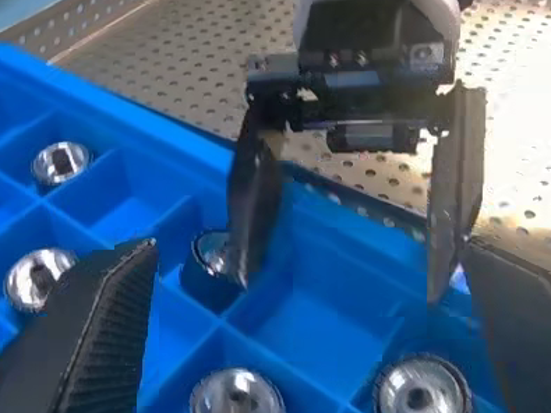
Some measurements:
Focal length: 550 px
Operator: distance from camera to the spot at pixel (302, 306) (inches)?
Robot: 9.3 inches
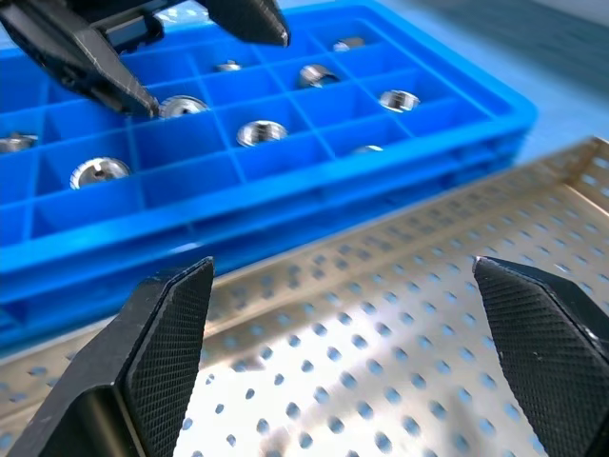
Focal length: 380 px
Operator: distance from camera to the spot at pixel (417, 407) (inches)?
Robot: 6.5 inches
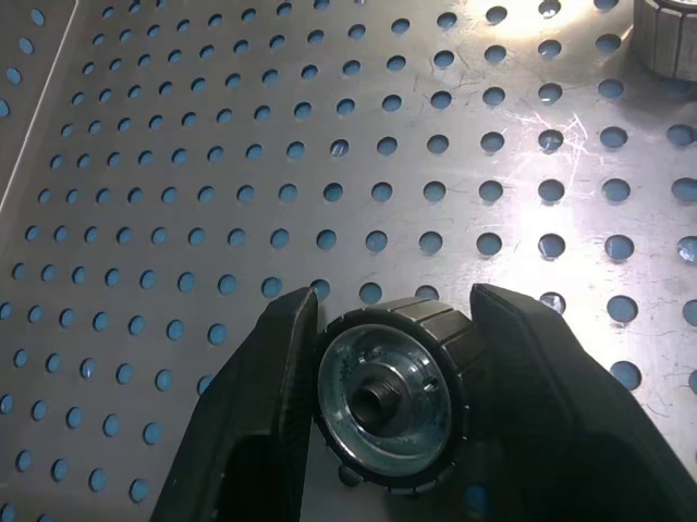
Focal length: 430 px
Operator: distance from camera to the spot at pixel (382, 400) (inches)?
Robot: 3.2 inches
